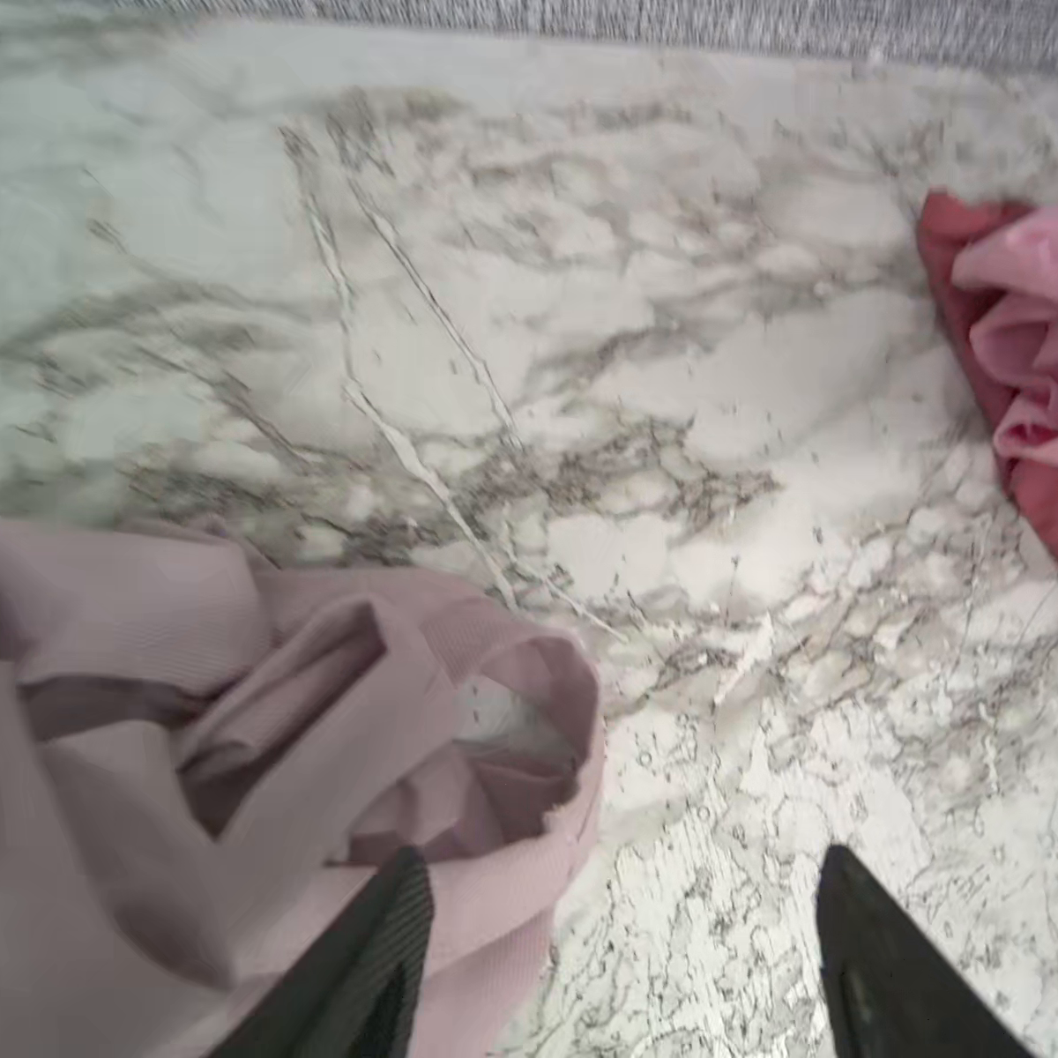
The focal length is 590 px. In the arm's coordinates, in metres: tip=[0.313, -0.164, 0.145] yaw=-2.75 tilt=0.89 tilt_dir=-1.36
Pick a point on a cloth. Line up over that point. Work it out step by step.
Cloth: at (21, 778)
Spot straight below the gripper: (543, 851)
Error right in the image ≈ -0.120 m
Error up in the image ≈ 0.018 m
Image right, in the arm's axes = (cos(yaw), sin(yaw)) = (cos(-2.75), sin(-2.75)) = (-0.924, -0.382)
Image up, in the arm's axes = (-sin(yaw), cos(yaw)) = (0.382, -0.924)
Move = error right * image right + error up * image up = -0.120 * (-0.924, -0.382) + 0.018 * (0.382, -0.924) = (0.118, 0.029) m
New position = tip + move = (0.313, -0.164) + (0.118, 0.029) = (0.431, -0.135) m
Distance to move = sqrt(0.118^2 + 0.029^2) = 0.122 m
Lined up to begin with (within 0.02 m)? 0.122 >= 0.02, so no
